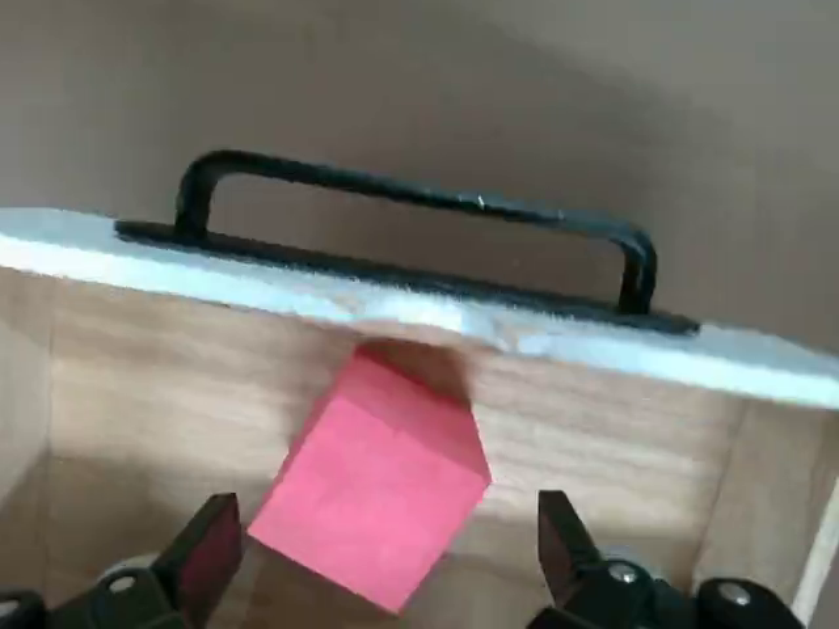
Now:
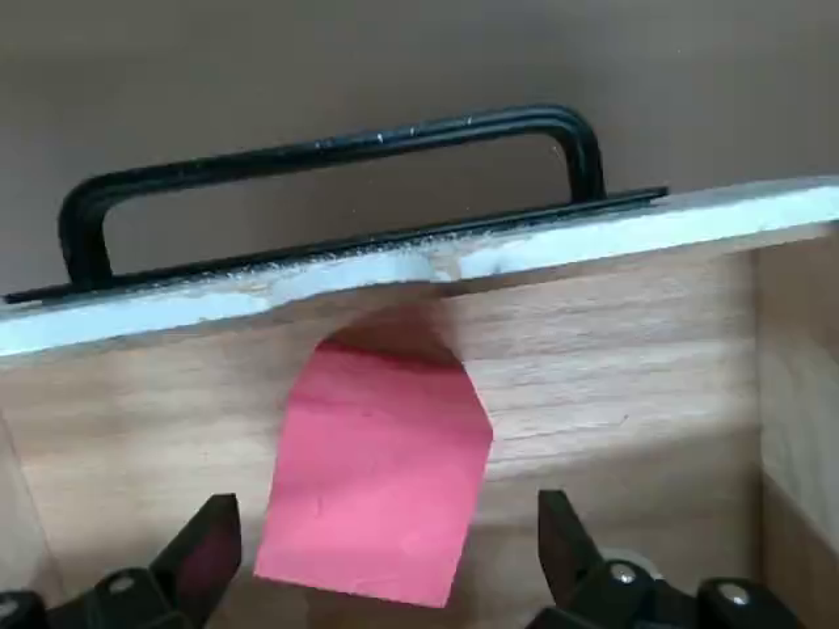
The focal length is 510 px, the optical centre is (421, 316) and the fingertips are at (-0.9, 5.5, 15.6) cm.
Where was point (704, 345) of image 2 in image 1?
[678, 457]
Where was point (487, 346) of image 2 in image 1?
[497, 398]
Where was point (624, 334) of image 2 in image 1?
[615, 427]
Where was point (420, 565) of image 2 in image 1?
[392, 570]
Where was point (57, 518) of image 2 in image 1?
[65, 419]
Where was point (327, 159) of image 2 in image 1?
[422, 201]
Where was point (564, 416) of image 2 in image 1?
[540, 478]
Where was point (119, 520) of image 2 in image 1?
[120, 438]
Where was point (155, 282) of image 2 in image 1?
[250, 259]
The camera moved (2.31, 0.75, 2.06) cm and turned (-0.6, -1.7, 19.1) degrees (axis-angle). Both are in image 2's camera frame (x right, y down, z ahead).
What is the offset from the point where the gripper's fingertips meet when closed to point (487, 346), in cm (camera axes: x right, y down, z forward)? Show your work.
In image 1: (497, 398)
Lens distortion: small
Without the rotation = (497, 398) rotated by (0.6, 1.7, -19.1) degrees = (534, 361)
Parallax in x = 534 - 487 = 47 px
Pixels from centre = 534 - 421 = 113 px
Depth = (focal length * move right - pixels from centre * move ahead) / parallax = (510 * 2.31 - 113 * 2.06) / 47 = (1178.1 - 232.78) / 47 = 945.32 / 47 = 20.1 cm
Right of the camera = (x - centre x) * depth / focal length = (487 - 421) * 20.1 / 510 = 2.6 cm
Down from the camera = (y - centre y) * depth / focal length = (346 - 316) * 20.1 / 510 = 1.2 cm
From the fingertips = (right, down, depth) - fingertips = (2.6, 1.2, 20.1) - (-0.9, 5.5, 15.6) = (3.5, -4.3, 4.5) cm
Between the fingers? no
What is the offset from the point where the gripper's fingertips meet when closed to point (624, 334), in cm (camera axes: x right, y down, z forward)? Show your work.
In image 1: (615, 427)
Lens distortion: small
Without the rotation = (615, 427) rotated by (0.6, 1.7, -19.1) degrees = (657, 350)
Parallax in x = 657 - 624 = 33 px
Pixels from centre = 657 - 421 = 236 px
Depth = (focal length * move right - pixels from centre * move ahead) / parallax = (510 * 2.31 - 236 * 2.06) / 33 = (1178.1 - 486.16) / 33 = 691.94 / 33 = 21.0 cm
Right of the camera = (x - centre x) * depth / focal length = (624 - 421) * 21.0 / 510 = 8.4 cm
Down from the camera = (y - centre y) * depth / focal length = (334 - 316) * 21.0 / 510 = 0.7 cm
From the fingertips = (right, down, depth) - fingertips = (8.4, 0.7, 21.0) - (-0.9, 5.5, 15.6) = (9.3, -4.8, 5.4) cm
Between the fingers? no
